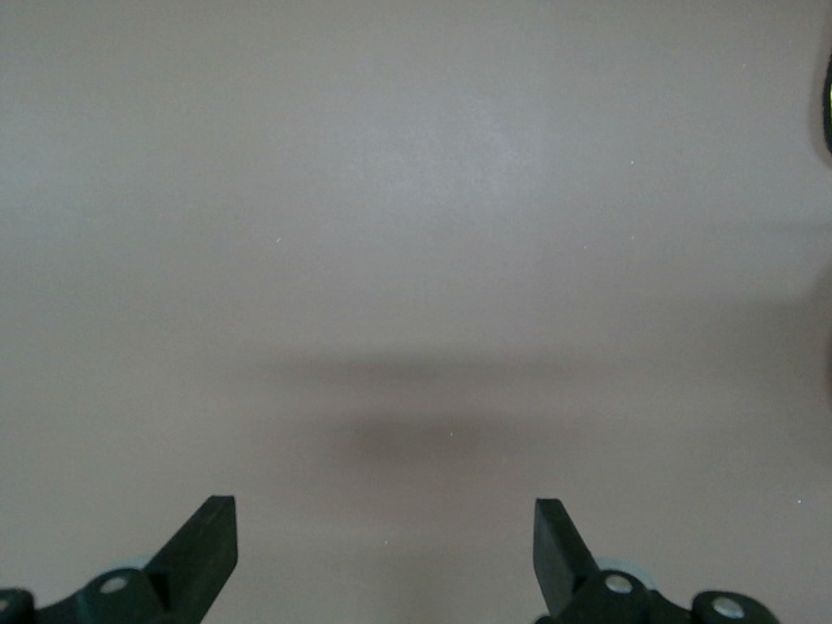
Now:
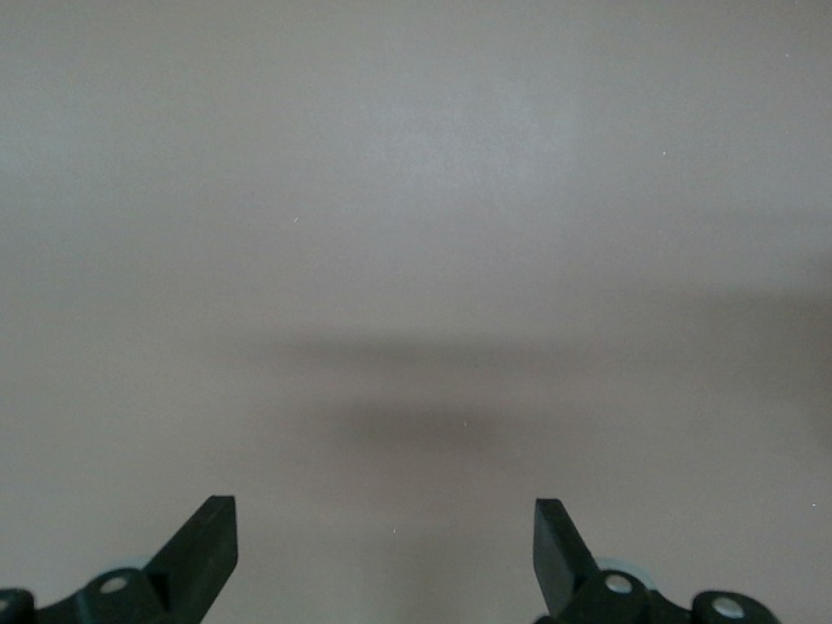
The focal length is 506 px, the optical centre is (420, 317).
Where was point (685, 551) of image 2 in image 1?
[675, 552]
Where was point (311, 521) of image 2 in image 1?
[303, 536]
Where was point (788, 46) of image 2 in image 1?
[743, 57]
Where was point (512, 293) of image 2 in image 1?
[491, 303]
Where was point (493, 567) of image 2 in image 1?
[485, 575]
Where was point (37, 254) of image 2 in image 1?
[29, 282]
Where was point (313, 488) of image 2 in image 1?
[305, 502]
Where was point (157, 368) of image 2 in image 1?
[148, 389]
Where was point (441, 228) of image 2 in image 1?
[419, 242]
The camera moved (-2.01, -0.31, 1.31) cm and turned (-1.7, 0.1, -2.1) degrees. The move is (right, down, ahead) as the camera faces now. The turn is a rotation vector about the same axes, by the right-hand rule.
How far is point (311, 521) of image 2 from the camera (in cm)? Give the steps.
Same point in image 1: (303, 536)
Lens distortion: small
Without the rotation = (303, 536) rotated by (1.7, -0.1, 2.1) degrees = (296, 514)
Shift in x = 296 − 311 = -15 px
Pixels from centre = 296 − 420 = -124 px
Depth = (focal length × move right − pixels from centre × move ahead) ÷ shift = (506 × (-2.01) − (-124) × 1.31) ÷ (-15) = (-1017.06 − (-162.44)) ÷ (-15) = -854.62 ÷ (-15) = 57.0 cm
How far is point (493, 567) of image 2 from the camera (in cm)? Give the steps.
Same point in image 1: (485, 575)
Lens distortion: small
Without the rotation = (485, 575) rotated by (1.7, -0.1, 2.1) degrees = (474, 558)
Shift in x = 474 − 493 = -19 px
Pixels from centre = 474 − 420 = 54 px
Depth = (focal length × move right − pixels from centre × move ahead) ÷ shift = (506 × (-2.01) − 54 × 1.31) ÷ (-19) = (-1017.06 − 70.74) ÷ (-19) = -1087.8 ÷ (-19) = 57.3 cm
